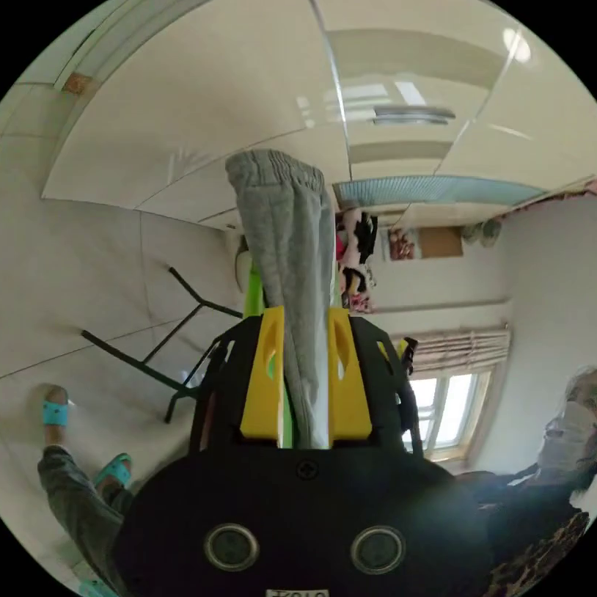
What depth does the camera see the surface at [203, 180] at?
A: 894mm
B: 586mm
A: 894mm
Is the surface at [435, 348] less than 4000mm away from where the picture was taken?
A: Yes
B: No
A: Yes
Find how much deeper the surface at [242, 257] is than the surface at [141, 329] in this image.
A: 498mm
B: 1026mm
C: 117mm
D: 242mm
B: 1026mm
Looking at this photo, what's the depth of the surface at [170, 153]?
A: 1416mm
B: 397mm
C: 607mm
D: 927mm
C: 607mm
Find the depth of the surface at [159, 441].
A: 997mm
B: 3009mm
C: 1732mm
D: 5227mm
A: 997mm
